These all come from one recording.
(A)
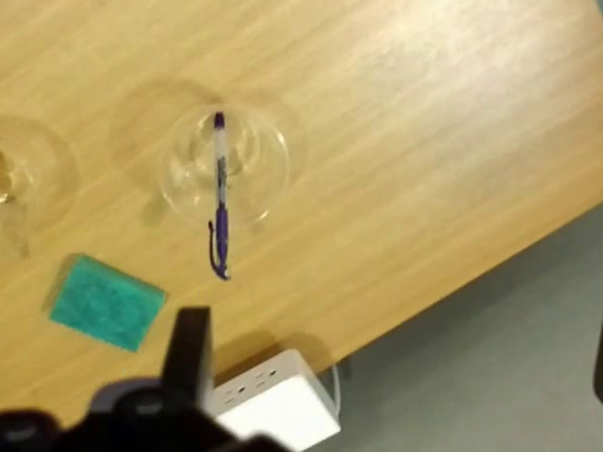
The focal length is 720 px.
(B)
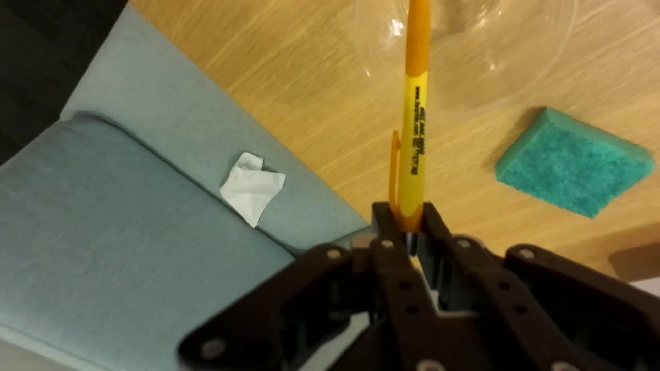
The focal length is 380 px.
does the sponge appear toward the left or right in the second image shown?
Right.
